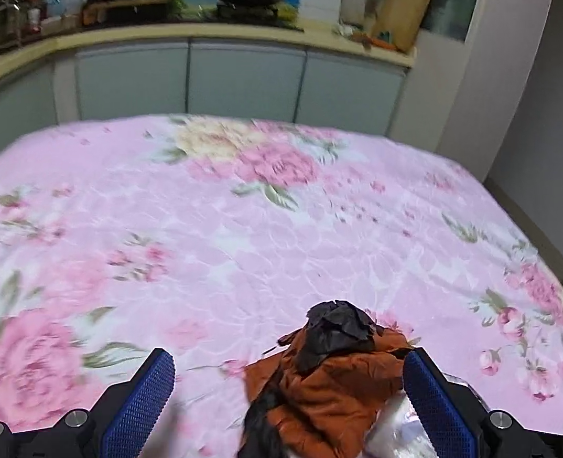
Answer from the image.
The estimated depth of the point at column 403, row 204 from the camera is 12 in.
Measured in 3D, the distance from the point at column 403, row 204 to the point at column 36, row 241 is 13 in.
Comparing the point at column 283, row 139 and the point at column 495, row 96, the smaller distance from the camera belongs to the point at column 283, row 139.
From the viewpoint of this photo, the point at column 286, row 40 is 35 in away.
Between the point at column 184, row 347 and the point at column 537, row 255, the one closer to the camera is the point at column 184, row 347.
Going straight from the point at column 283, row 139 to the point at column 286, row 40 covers 28 in.
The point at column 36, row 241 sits 7 in from the camera.
